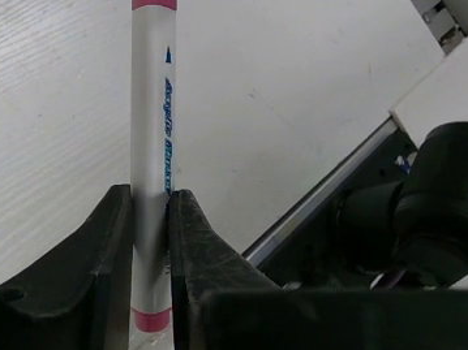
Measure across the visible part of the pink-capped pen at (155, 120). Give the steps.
Physical size ~ 1.2 cm
Endpoints: (131, 120), (174, 121)
Size in pixels = sqrt((174 - 131)**2 + (121 - 120)**2) = 43 px
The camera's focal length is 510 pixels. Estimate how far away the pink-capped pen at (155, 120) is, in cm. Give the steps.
Depth = focal length * physical size / size in pixels = 510 * 1.2 / 43 = 14.2 cm
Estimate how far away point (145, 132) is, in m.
0.140
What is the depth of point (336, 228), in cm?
37.8
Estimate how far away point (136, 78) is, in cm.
14.2
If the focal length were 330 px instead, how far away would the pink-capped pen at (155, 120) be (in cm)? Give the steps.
Depth = focal length * physical size / size in pixels = 330 * 1.2 / 43 = 9.2 cm
